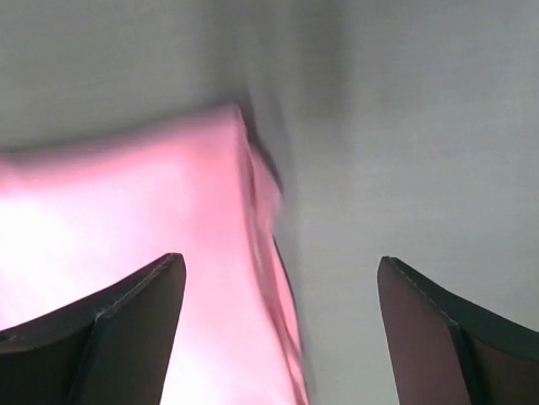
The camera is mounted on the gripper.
[request] Does the pink cloth seen at (39, 229) lie closer than 40 centimetres to the tips of the claw? Reply YES or NO.
[reply] YES.
